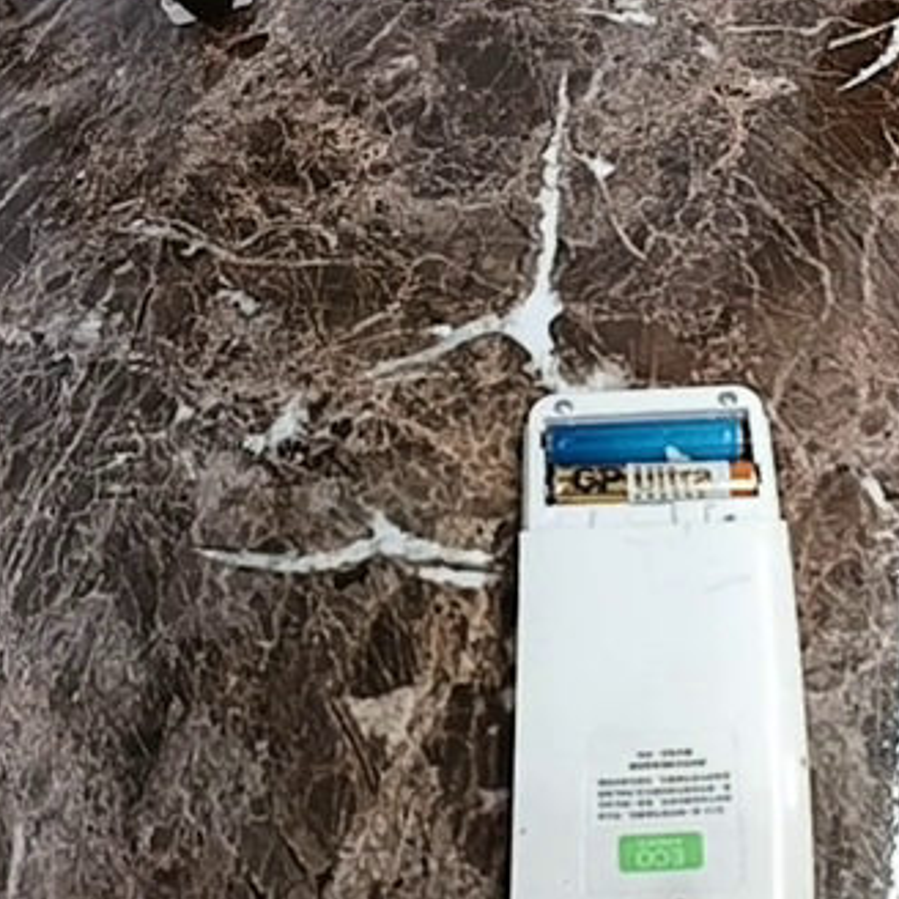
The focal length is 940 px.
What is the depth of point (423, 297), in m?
0.24
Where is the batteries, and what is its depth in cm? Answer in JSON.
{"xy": [648, 448], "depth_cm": 19.5}
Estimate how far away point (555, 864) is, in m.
0.16
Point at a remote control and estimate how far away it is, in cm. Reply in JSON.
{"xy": [661, 760], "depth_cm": 16.2}
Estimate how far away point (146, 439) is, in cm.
23.9
